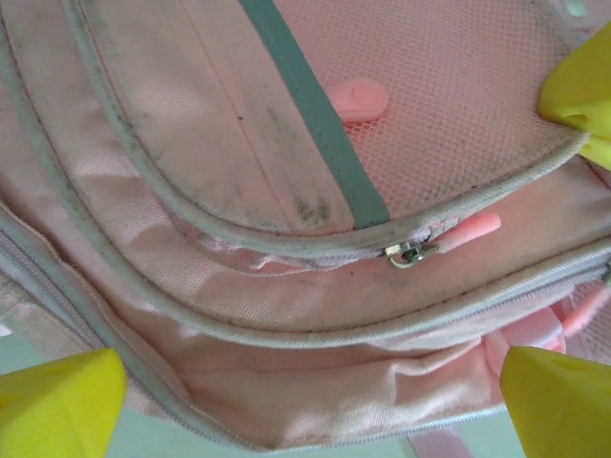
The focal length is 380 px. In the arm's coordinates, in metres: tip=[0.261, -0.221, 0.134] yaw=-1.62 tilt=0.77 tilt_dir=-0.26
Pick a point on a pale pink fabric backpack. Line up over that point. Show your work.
Pale pink fabric backpack: at (302, 279)
Where the gripper would land: (285, 355)
Gap right in the image: about 0.002 m
Gap up in the image: about 0.026 m
Image right, in the arm's axes = (cos(yaw), sin(yaw)) = (cos(-1.62), sin(-1.62)) = (-0.049, -0.999)
Image up, in the arm's axes = (-sin(yaw), cos(yaw)) = (0.999, -0.049)
Move = gap right * image right + gap up * image up = 0.002 * (-0.049, -0.999) + 0.026 * (0.999, -0.049) = (0.026, -0.003) m
Goal = tip + move = (0.261, -0.221) + (0.026, -0.003) = (0.287, -0.224) m
Length of the move = sqrt(0.026^2 + (-0.003)^2) = 0.026 m
Already lined up (within 0.02 m)? 0.026 >= 0.02, so no
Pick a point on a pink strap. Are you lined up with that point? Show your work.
Pink strap: at (433, 444)
Where the gripper would land: (285, 355)
Gap right in the image: about 0.089 m
Gap up in the image: about -0.050 m
Image right, in the arm's axes = (cos(yaw), sin(yaw)) = (cos(-1.62), sin(-1.62)) = (-0.049, -0.999)
Image up, in the arm's axes = (-sin(yaw), cos(yaw)) = (0.999, -0.049)
Move = gap right * image right + gap up * image up = 0.089 * (-0.049, -0.999) + (-0.050) * (0.999, -0.049) = (-0.054, -0.086) m
Goal = tip + move = (0.261, -0.221) + (-0.054, -0.086) = (0.207, -0.307) m
Length of the move = sqrt((-0.054)^2 + (-0.086)^2) = 0.102 m
Lined up (within 0.02 m)? 0.102 >= 0.02, so no
